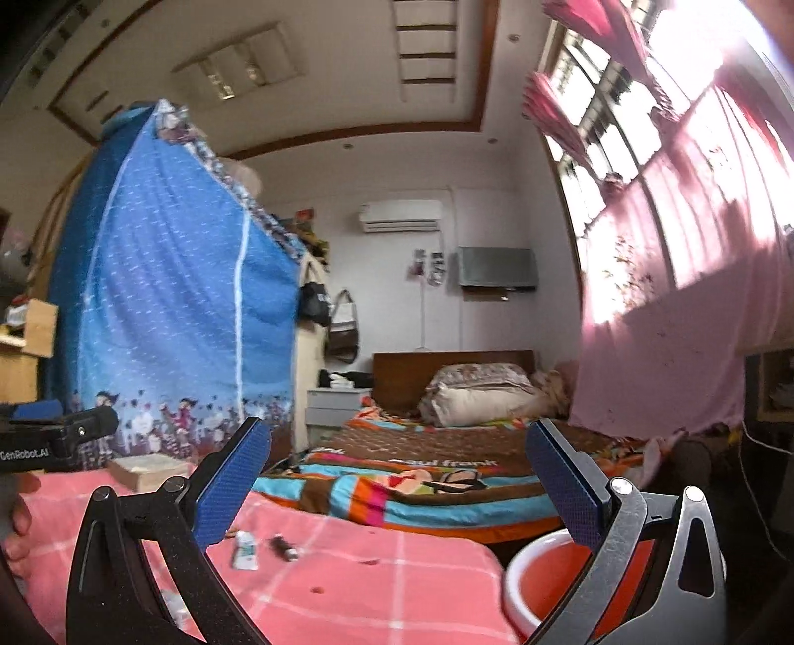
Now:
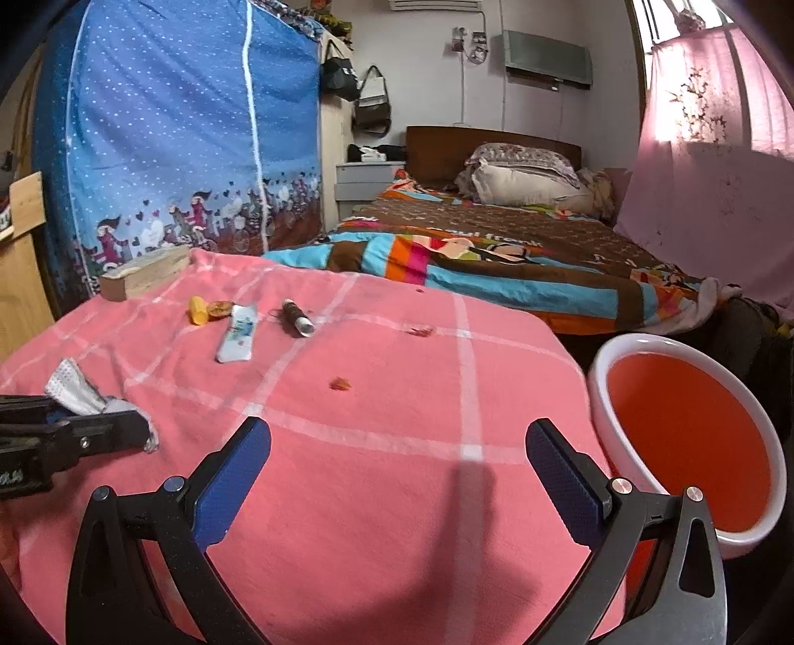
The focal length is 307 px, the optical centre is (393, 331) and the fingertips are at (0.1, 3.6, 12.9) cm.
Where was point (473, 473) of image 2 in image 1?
[397, 633]
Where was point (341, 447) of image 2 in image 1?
[319, 620]
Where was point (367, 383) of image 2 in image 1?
[335, 590]
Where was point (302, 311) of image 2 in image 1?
[289, 544]
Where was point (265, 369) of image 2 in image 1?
[269, 577]
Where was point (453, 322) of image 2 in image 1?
[394, 554]
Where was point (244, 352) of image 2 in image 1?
[252, 565]
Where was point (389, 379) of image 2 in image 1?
[349, 589]
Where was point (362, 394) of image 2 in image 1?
[331, 596]
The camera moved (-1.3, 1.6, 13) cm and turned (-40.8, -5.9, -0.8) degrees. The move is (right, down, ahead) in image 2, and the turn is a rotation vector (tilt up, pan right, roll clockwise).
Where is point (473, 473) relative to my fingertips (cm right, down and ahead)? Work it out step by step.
Match in image 1: (397, 633)
Lens distortion: too large to triangulate
Depth ≈ 11.7 cm
Right of the camera ≈ 3.4 cm
Down from the camera ≈ 6.0 cm
From the fingertips = (right, down, depth) − fingertips = (3.4, 6.0, 11.7) − (0.1, 3.6, 12.9) = (3.3, 2.4, -1.2) cm
Between the fingers? no
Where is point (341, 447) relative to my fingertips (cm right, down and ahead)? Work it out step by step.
Match in image 1: (319, 620)
Lens distortion: too large to triangulate
Depth ≈ 12.8 cm
Right of the camera ≈ -2.3 cm
Down from the camera ≈ 5.2 cm
From the fingertips = (right, down, depth) − fingertips = (-2.3, 5.2, 12.8) − (0.1, 3.6, 12.9) = (-2.4, 1.6, -0.1) cm
Between the fingers? maybe
